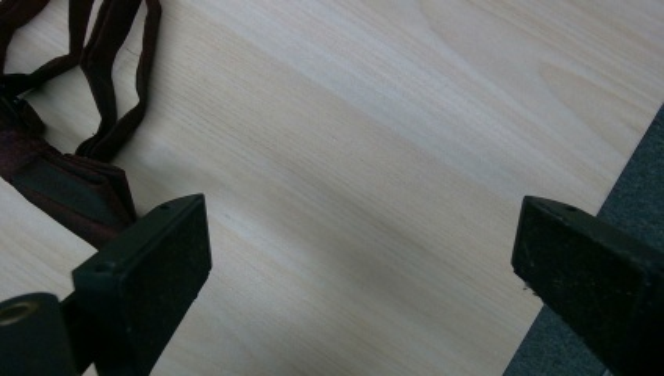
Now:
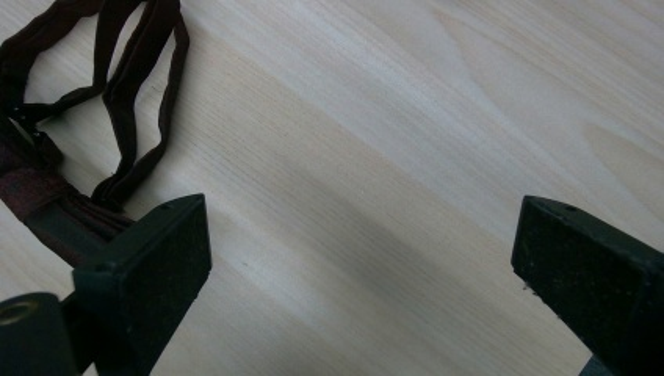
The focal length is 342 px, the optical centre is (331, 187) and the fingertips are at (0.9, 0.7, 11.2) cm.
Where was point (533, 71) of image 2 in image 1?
[487, 17]
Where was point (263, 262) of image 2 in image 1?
[246, 214]
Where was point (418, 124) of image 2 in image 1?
[383, 73]
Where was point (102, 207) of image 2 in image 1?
[86, 157]
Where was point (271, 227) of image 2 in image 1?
[251, 180]
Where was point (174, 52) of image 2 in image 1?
[146, 18]
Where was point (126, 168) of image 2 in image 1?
[106, 128]
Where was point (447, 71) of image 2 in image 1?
[406, 22]
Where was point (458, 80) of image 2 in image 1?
[417, 30]
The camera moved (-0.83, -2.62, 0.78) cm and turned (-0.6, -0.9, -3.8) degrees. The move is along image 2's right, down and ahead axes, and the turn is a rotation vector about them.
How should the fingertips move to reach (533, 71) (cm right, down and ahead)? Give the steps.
In image 1: (487, 17)
Lens distortion: small
With the camera's turn undone = (487, 17) rotated by (0.6, 0.9, 3.8) degrees = (506, 22)
Shift in y = 22 - 71 = -49 px
Pixels from centre = 22 - 187 = -165 px
Depth = (focal length · move down - pixels from centre · move ahead) / shift = (342 · (-2.62) - (-165) · 0.78) / (-49) = (-896.04 - (-128.7)) / (-49) = -767.34 / (-49) = 15.7 cm
Right of the camera = (x - centre x) · depth / focal length = (533 - 331) · 15.7 / 342 = 9.3 cm
Down from the camera = (y - centre y) · depth / focal length = (71 - 187) · 15.7 / 342 = -5.3 cm
Offset = (right, down, depth) - fingertips = (9.3, -5.3, 15.7) - (0.9, 0.7, 11.2) = (8.4, -6.0, 4.5) cm
Between the fingers? no
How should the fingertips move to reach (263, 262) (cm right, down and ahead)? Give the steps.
In image 1: (246, 214)
Lens distortion: small
With the camera's turn undone = (246, 214) rotated by (0.6, 0.9, 3.8) degrees = (250, 205)
Shift in y = 205 - 262 = -57 px
Pixels from centre = 205 - 187 = 18 px
Depth = (focal length · move down - pixels from centre · move ahead) / shift = (342 · (-2.62) - 18 · 0.78) / (-57) = (-896.04 - 14.04) / (-57) = -910.08 / (-57) = 16.0 cm
Right of the camera = (x - centre x) · depth / focal length = (263 - 331) · 16.0 / 342 = -3.2 cm
Down from the camera = (y - centre y) · depth / focal length = (262 - 187) · 16.0 / 342 = 3.5 cm
Offset = (right, down, depth) - fingertips = (-3.2, 3.5, 16.0) - (0.9, 0.7, 11.2) = (-4.1, 2.8, 4.8) cm
Between the fingers? no
